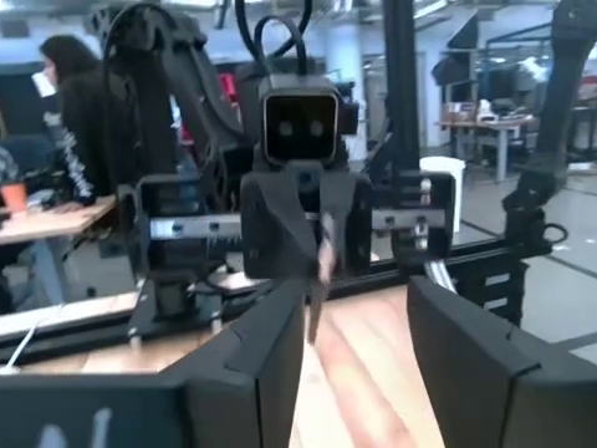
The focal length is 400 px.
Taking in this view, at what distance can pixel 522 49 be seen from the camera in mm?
4013

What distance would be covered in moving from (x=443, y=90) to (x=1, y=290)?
4.08 m

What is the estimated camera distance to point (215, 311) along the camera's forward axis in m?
0.56

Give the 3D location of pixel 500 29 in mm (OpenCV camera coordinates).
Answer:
(2099, -2021, 4043)

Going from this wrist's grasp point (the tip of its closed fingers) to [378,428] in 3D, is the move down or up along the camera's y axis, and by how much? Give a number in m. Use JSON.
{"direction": "down", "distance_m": 0.164}

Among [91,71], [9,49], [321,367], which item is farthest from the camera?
[9,49]

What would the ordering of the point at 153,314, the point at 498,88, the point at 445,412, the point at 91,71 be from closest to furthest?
1. the point at 445,412
2. the point at 153,314
3. the point at 91,71
4. the point at 498,88

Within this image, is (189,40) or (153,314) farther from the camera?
(153,314)

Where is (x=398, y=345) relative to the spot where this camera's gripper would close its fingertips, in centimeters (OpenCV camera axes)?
(10.4, 12.6, 36.7)

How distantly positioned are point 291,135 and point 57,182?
7.166 ft

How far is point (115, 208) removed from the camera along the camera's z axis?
1.98 meters

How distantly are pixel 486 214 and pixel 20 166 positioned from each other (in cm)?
325.3

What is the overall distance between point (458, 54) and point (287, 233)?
4654 millimetres

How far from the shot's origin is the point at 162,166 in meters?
0.50

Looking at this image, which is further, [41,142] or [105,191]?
[41,142]

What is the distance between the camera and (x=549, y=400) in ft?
0.16

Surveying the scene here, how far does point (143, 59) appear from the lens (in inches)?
17.58

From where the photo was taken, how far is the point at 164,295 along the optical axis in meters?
0.56

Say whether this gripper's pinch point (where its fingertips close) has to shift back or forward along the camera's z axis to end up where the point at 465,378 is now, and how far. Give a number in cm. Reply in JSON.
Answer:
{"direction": "back", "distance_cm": 3.7}

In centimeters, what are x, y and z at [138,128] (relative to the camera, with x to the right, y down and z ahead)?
(-18.7, -11.2, 48.6)

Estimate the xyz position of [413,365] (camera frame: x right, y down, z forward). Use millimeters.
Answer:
(127, 156, 436)

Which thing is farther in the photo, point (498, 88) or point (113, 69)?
point (498, 88)

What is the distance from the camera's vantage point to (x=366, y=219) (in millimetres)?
227

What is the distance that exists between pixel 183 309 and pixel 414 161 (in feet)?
1.29

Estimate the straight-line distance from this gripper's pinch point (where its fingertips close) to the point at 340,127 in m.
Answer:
0.16

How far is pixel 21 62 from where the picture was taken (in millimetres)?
3684

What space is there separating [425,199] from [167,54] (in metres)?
0.30
